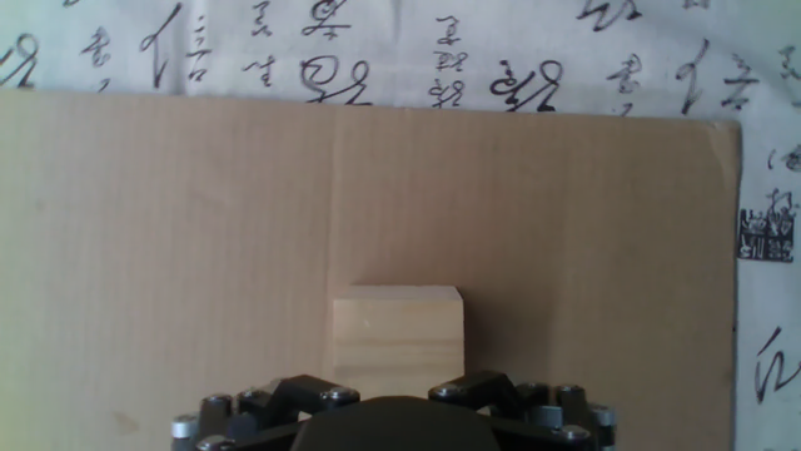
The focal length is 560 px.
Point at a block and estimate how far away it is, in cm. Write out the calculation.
Position in the image: (398, 323)
Edges: (333, 342), (463, 342)
Apparent size = 463 - 333 = 130 px
Real size ≈ 5.9 cm
Distance from the camera = focal length · real size / apparent size = 560 · 5.9 / 130 = 25.4 cm
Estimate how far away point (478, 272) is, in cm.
31.7
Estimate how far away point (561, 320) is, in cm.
31.5
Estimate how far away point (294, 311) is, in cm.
32.0
